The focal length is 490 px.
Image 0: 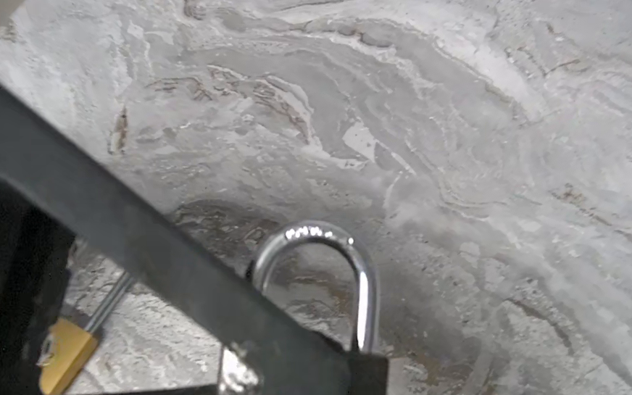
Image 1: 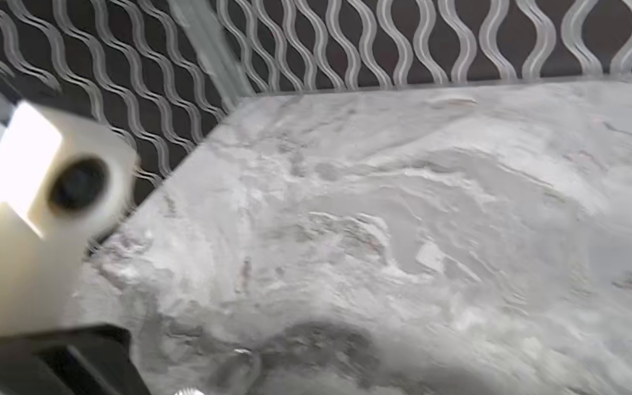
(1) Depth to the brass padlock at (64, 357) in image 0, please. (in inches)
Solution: Estimated at 9.8 inches.
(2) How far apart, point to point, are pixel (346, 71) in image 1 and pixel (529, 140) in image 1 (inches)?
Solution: Best guess: 12.8 inches.
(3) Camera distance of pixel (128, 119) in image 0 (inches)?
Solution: It's about 15.3 inches away.
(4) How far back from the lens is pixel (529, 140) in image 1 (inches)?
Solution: About 17.9 inches from the camera.
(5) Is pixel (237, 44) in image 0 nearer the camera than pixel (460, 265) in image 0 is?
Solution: no
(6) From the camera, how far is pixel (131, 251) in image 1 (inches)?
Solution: Looks like 24.3 inches.
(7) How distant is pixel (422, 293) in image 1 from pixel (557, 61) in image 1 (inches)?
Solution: My estimate is 11.8 inches.
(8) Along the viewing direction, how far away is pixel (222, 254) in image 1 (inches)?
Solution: Depth: 20.6 inches.
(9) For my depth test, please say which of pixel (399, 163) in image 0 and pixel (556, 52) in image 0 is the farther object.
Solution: Looks like pixel (556, 52) in image 0.
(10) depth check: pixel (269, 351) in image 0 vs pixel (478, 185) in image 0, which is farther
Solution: Pixel (478, 185) in image 0, by depth.
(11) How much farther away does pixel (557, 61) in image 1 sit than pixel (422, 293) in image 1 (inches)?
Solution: Estimated 6.3 inches.
